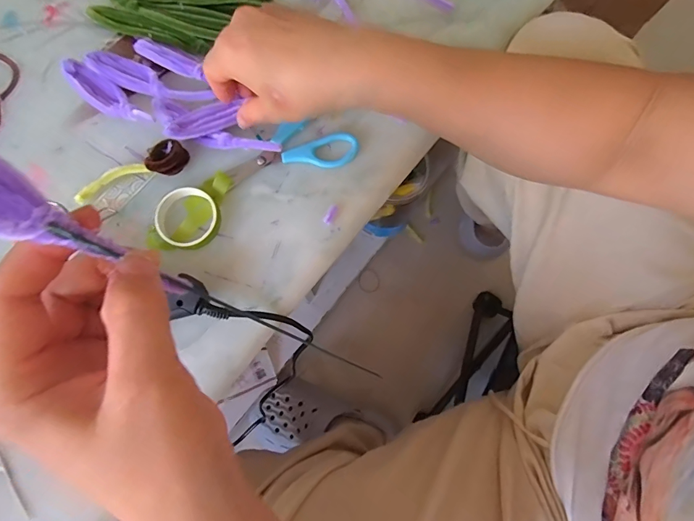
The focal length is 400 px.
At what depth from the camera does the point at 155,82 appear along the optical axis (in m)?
0.349

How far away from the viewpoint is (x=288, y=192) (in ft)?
1.101

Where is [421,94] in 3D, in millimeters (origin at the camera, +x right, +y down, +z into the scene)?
(47, -105, 252)

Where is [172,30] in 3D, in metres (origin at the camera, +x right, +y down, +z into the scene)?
(-0.156, -0.206, 0.356)

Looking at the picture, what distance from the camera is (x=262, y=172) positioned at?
33.8 centimetres

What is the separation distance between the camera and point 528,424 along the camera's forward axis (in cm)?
40.9

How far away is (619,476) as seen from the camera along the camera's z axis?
0.297 meters

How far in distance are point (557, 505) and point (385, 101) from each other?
0.383 meters

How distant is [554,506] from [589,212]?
27.8 cm

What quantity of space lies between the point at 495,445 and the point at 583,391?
0.099 m

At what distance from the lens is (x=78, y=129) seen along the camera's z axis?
1.144 ft

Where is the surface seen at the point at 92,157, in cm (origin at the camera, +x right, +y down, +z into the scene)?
(-21.8, -8.8, 34.0)

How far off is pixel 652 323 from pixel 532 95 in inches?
11.33

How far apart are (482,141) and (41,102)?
14.84 inches

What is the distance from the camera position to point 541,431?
40.2 cm

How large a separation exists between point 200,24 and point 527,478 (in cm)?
51.6

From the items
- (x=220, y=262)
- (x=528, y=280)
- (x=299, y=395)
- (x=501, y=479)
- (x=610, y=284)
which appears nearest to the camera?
(x=220, y=262)

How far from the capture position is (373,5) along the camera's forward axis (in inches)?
14.89

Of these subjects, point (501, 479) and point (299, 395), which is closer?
point (501, 479)

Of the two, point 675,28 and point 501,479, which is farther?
point 675,28

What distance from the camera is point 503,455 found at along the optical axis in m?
0.390

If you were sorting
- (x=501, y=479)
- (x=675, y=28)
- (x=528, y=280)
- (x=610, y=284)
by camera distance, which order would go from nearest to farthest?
1. (x=501, y=479)
2. (x=610, y=284)
3. (x=528, y=280)
4. (x=675, y=28)
